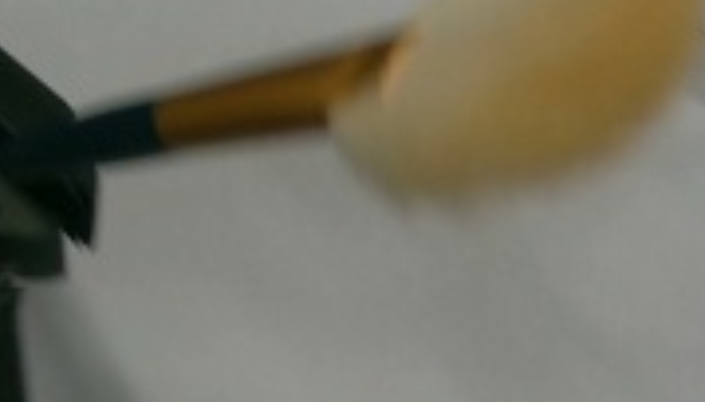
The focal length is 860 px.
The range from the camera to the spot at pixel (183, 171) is 12.2 in.
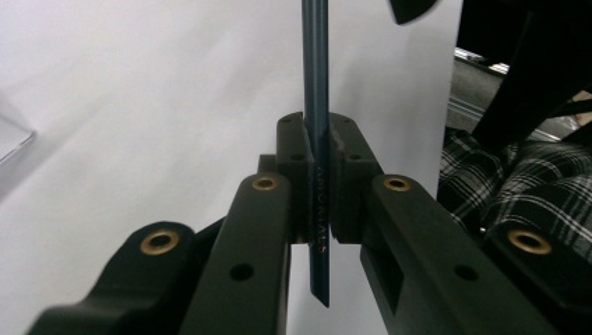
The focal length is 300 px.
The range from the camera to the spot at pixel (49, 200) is 7.5 in.
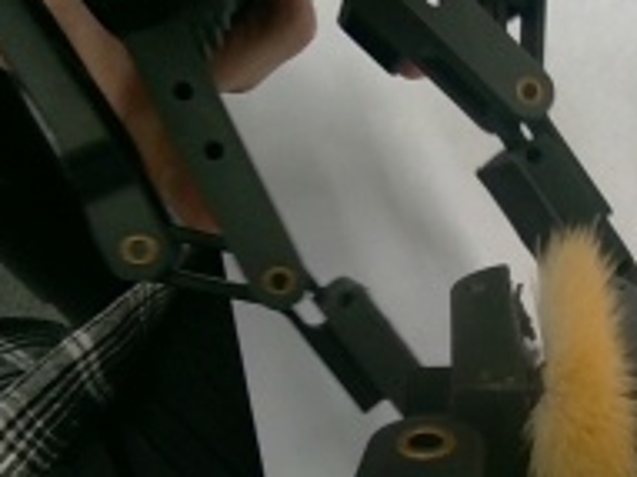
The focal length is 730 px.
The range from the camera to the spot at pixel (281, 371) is 10.1 in.
